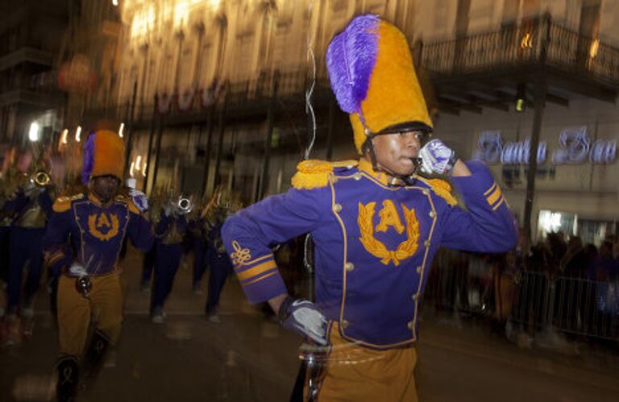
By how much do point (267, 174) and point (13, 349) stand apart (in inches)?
557

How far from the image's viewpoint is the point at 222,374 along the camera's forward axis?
6477 millimetres

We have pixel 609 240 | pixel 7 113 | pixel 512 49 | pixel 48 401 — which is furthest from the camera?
pixel 7 113

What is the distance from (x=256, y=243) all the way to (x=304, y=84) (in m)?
18.1

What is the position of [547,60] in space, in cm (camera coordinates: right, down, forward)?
(511, -301, 1362)

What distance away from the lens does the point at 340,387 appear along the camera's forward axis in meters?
2.47

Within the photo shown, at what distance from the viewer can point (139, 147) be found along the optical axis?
3253cm

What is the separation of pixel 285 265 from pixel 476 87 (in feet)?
21.6

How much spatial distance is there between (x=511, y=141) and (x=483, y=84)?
60.4 inches

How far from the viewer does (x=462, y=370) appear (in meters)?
7.52

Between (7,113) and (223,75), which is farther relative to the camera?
(7,113)

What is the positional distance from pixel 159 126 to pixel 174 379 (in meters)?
24.2

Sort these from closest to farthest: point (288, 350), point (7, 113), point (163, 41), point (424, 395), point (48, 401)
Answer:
point (48, 401) → point (424, 395) → point (288, 350) → point (163, 41) → point (7, 113)

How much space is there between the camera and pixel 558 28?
45.3ft

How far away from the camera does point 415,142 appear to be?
257cm

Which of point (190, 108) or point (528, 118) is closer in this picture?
point (528, 118)

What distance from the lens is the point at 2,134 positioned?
123ft

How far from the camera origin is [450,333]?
9.80 meters

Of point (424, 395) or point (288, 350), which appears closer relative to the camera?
point (424, 395)

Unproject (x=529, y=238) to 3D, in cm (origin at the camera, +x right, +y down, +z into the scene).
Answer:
(396, 68, 1140)

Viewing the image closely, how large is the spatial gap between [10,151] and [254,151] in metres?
11.6

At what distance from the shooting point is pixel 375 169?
2648 mm

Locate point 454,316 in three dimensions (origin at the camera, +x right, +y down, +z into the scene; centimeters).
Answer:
(246, 195, 1075)
